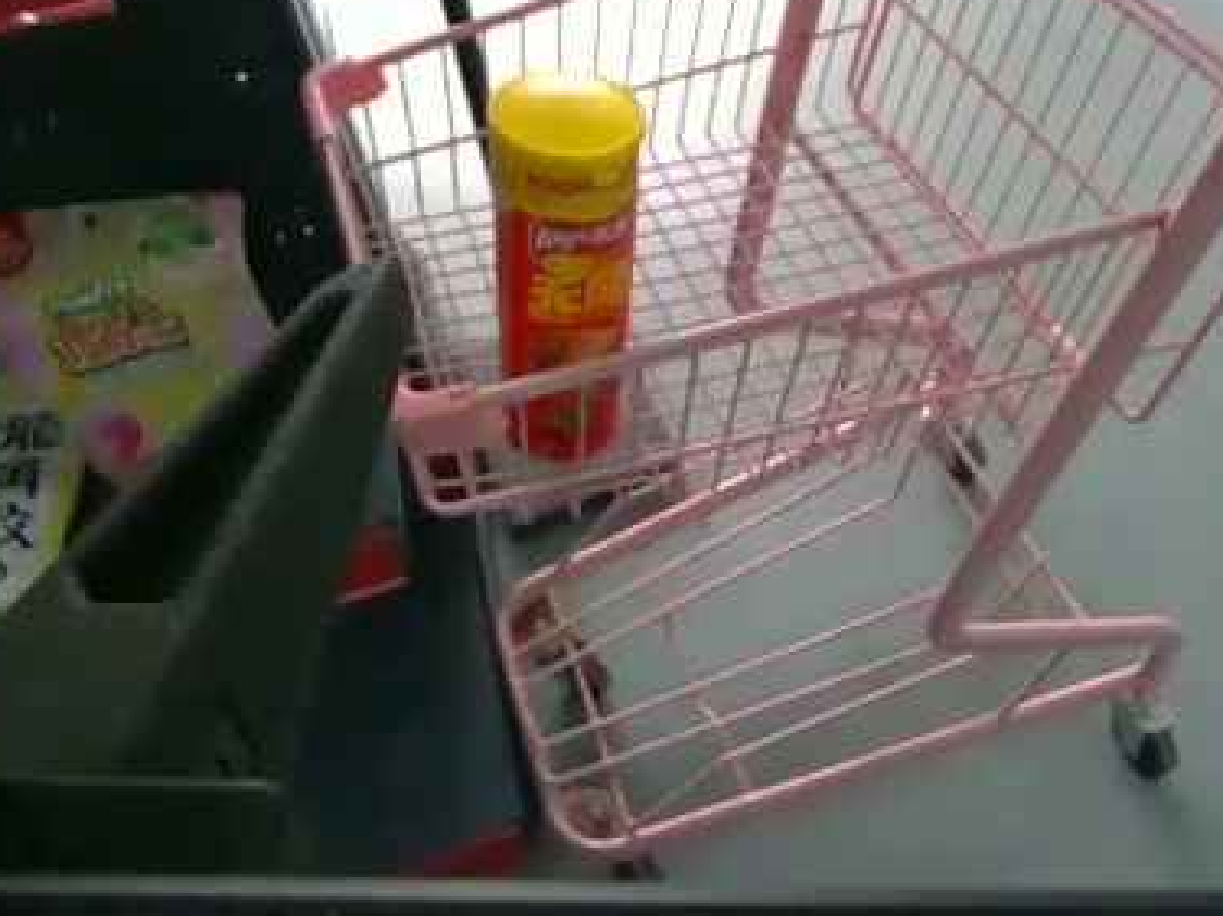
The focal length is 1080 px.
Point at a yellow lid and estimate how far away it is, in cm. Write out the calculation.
Location: (565, 115)
Endpoints: (490, 107), (645, 127)
Size in pixels = √((645 − 490)² + (127 − 107)²) = 156 px
Physical size ≈ 6.8 cm
Distance = focal length × physical size ÷ size in pixels = 1080 × 6.8 ÷ 156 = 47.1 cm
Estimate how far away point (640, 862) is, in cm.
96.1
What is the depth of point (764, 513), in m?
1.31
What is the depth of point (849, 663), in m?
1.21
